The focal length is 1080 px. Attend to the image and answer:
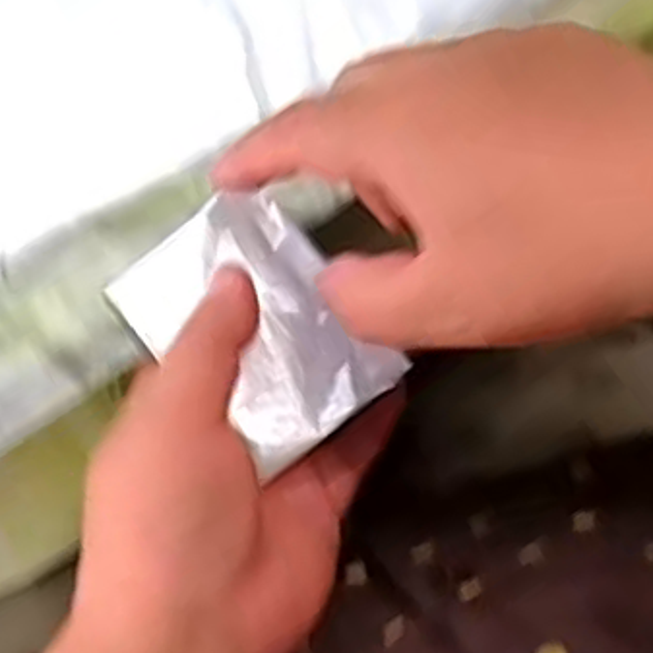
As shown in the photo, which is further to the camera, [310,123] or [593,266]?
[310,123]

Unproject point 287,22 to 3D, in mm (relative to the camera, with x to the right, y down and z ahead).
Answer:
(-14, -109, 394)

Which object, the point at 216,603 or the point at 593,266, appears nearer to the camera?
the point at 593,266

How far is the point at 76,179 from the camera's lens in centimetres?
37.8

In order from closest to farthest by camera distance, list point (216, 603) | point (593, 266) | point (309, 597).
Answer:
point (593, 266) → point (216, 603) → point (309, 597)

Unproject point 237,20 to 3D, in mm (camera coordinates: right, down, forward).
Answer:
(-32, -110, 395)

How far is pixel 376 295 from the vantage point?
0.301m

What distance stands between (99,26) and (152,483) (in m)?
0.181

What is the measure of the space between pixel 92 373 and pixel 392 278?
4.66 inches

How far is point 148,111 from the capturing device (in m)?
0.387

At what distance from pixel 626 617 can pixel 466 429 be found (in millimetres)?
256

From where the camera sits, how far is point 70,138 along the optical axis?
15.14 inches

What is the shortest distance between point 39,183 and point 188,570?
0.503 feet

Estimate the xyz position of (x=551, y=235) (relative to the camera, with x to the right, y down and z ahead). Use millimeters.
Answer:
(56, -22, 274)

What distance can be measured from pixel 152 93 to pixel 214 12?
0.125ft

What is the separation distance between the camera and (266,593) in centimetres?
32.5

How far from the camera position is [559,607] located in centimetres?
27.8

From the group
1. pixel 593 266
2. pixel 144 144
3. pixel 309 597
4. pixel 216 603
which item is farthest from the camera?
pixel 144 144

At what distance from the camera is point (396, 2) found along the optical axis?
1.288ft

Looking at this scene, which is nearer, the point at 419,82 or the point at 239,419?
the point at 419,82

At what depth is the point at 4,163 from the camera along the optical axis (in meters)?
0.380

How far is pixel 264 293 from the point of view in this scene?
0.363m

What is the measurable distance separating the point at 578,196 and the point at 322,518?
152 millimetres
